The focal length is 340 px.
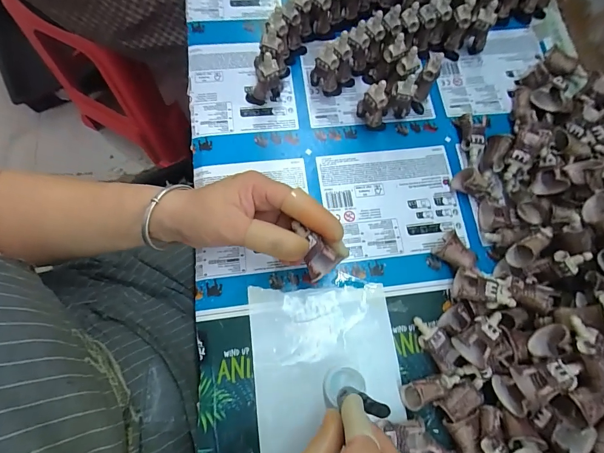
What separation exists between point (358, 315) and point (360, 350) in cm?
2.9

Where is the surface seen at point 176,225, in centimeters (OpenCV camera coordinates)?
(-9.9, -0.1, 27.1)

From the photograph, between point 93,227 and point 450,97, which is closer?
point 93,227

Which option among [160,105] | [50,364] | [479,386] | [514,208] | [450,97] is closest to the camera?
[50,364]

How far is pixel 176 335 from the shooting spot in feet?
1.217

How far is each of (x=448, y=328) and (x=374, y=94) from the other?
0.216 metres

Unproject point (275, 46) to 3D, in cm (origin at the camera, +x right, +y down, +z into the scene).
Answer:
(-2.5, -16.8, 32.2)

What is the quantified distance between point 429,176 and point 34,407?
34.7 centimetres

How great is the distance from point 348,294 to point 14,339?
23.3 cm

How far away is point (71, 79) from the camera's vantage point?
3.353 feet

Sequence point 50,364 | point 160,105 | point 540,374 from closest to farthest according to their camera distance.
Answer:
1. point 50,364
2. point 540,374
3. point 160,105

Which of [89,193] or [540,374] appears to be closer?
[540,374]

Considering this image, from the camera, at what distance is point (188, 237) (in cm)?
27.6

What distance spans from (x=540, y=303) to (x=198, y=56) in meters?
0.398

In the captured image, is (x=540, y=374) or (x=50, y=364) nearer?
(x=50, y=364)

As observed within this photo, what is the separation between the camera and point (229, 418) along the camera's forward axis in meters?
0.271

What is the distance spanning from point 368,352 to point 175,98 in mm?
875

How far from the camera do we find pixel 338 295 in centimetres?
30.8

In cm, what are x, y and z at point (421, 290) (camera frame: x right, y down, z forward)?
(10.9, 5.8, 31.5)

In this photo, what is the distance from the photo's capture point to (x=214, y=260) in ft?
1.020

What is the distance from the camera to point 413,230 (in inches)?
12.93

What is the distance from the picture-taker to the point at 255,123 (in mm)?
349

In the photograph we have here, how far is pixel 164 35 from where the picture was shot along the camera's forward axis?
0.633 m
